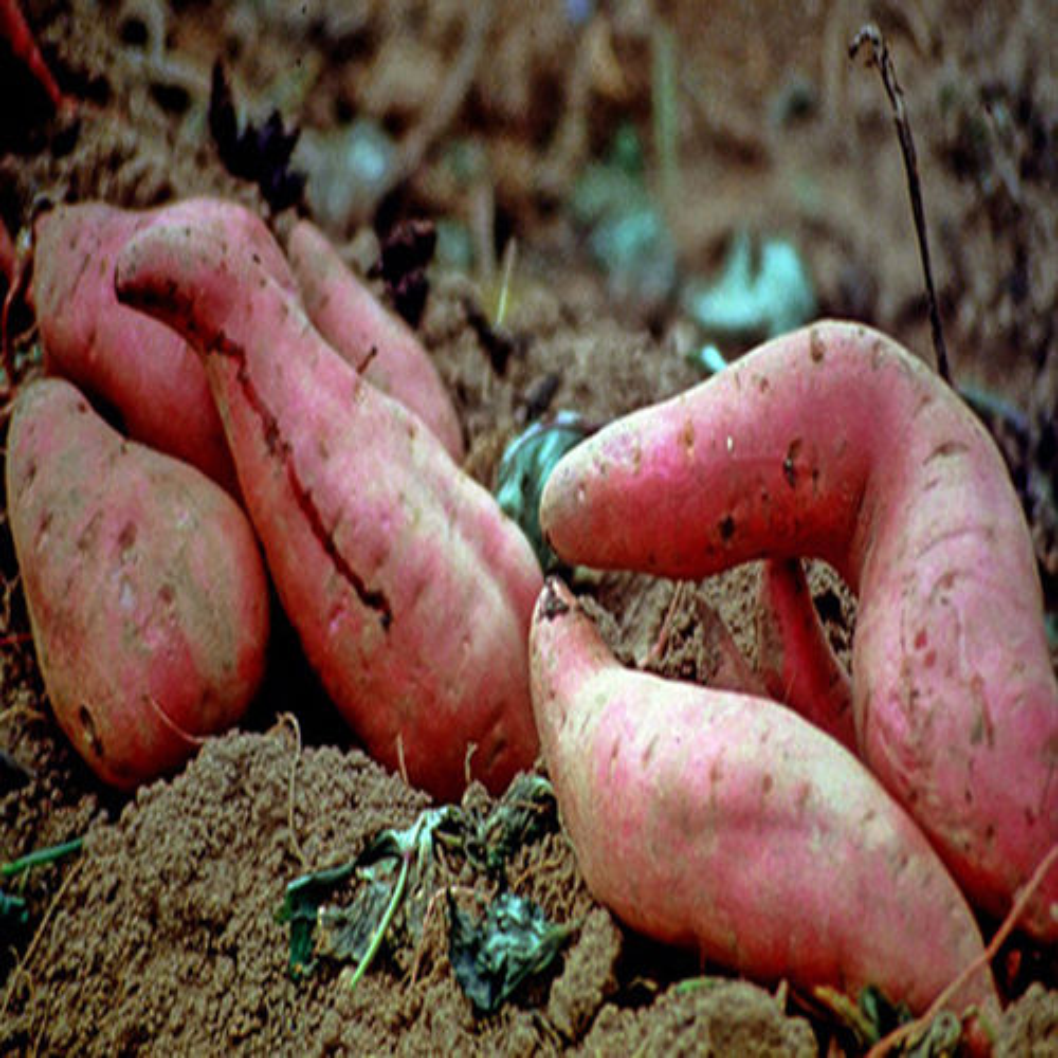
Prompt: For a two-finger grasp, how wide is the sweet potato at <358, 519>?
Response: 6.8 cm.

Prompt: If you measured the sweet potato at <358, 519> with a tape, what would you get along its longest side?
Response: 21.0 cm.

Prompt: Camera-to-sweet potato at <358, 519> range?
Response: 68.8 cm.

